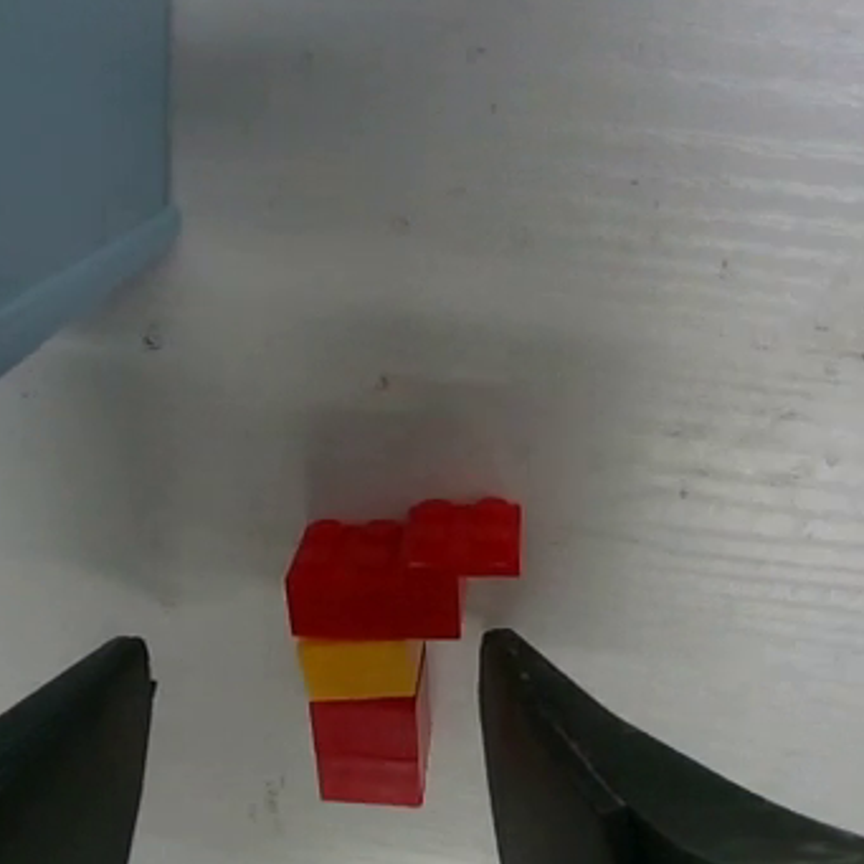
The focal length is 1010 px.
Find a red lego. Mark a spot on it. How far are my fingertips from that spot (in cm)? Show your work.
Where the fingertips would meet: at (314, 656), depth ≈ 14.9 cm
Red lego: at (353, 584), depth ≈ 13.6 cm
Ahead = object depth - fingertip depth = 13.6 - 14.9 = -1.3 cm
Right of the fingertips ≈ 0.6 cm
Down from the fingertips ≈ -1.1 cm
Straight-line distance = sqrt(ahead^2 + right^2 + down^2) = sqrt((-1.3)^2 + 0.6^2 + (-1.1)^2) = 1.8 cm
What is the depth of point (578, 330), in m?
0.130
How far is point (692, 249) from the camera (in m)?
0.123
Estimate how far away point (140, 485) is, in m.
0.152
